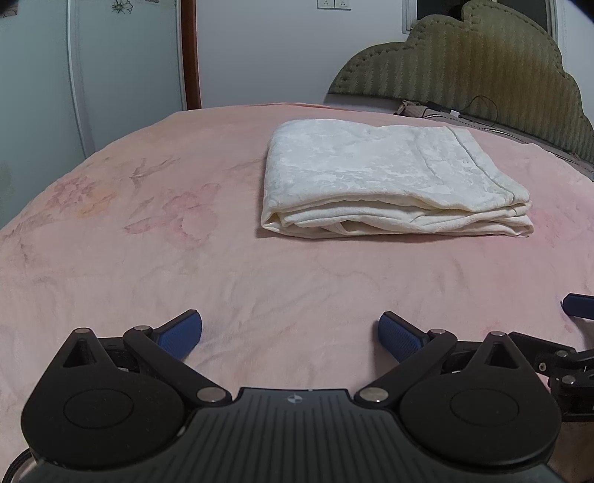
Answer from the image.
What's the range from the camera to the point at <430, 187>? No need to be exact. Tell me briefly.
Around 200 mm.
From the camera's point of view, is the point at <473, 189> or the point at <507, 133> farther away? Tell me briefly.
The point at <507, 133>, I'd say.
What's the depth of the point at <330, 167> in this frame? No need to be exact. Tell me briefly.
Close to 208 mm.
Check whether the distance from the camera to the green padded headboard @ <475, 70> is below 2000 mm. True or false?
True.
